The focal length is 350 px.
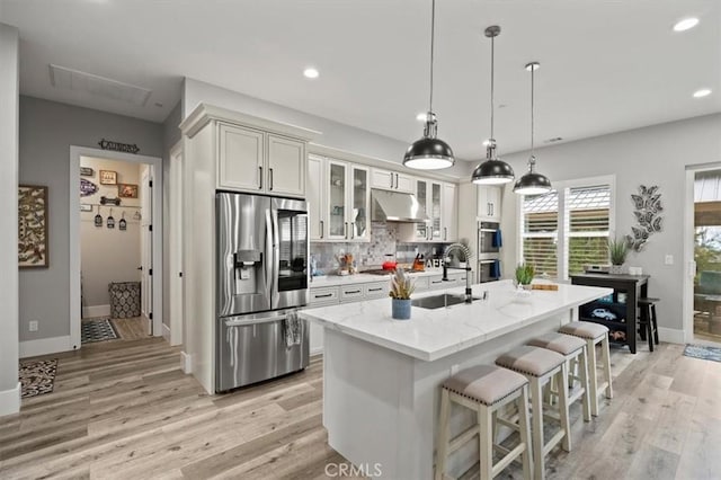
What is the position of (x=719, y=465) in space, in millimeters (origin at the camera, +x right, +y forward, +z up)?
(2182, 2109, -1374)

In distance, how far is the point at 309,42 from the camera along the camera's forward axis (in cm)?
284

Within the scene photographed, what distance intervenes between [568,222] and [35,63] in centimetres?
687

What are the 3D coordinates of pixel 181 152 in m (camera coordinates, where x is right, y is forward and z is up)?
(-2.05, 3.98, 1.00)

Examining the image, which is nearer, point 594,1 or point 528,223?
point 594,1

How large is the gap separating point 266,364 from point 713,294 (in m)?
5.57

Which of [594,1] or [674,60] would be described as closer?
[594,1]

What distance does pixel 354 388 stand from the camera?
2066 mm

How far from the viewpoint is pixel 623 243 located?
4.91m

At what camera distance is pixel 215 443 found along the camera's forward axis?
7.69ft

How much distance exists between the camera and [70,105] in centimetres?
416

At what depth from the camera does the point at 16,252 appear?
2689 mm

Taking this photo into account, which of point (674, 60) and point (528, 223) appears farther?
point (528, 223)

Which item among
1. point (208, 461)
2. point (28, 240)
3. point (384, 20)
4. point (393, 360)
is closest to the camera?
point (393, 360)

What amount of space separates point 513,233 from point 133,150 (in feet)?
19.8

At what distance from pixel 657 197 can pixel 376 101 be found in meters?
4.01

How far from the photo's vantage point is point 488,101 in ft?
13.2

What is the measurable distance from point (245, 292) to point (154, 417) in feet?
3.76

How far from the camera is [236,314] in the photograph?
10.2 feet

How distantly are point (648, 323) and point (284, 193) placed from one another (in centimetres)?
469

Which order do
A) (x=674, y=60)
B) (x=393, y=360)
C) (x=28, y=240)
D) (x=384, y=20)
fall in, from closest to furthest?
1. (x=393, y=360)
2. (x=384, y=20)
3. (x=674, y=60)
4. (x=28, y=240)

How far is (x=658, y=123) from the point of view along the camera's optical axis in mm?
4672

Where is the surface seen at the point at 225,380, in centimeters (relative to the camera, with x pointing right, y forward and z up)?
(-118, 305, -123)
